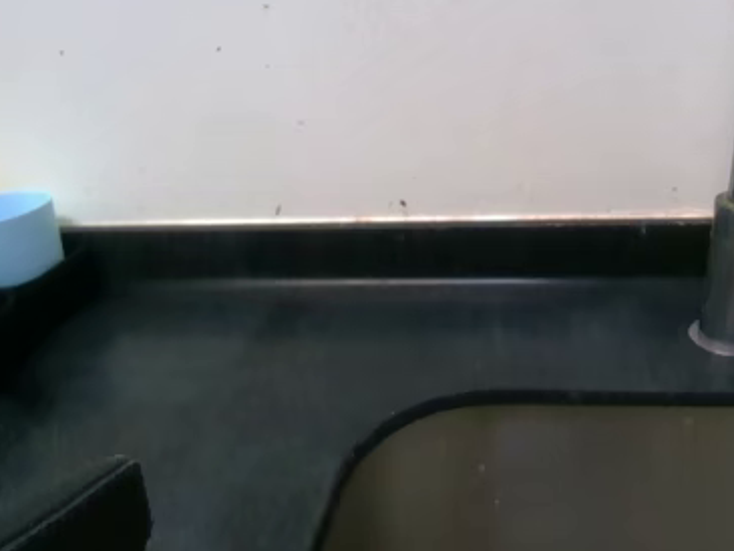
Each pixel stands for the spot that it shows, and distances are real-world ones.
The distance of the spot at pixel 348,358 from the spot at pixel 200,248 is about 180 millimeters.
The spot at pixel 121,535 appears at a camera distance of 96 millimeters.
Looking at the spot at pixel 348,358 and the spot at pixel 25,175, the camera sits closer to the spot at pixel 348,358.
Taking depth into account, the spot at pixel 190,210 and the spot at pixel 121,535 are 479 millimeters apart.
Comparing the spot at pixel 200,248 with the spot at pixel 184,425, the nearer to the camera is the spot at pixel 184,425.
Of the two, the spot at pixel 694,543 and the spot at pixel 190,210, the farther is the spot at pixel 190,210.
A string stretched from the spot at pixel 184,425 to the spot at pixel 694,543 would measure 285 millimeters.
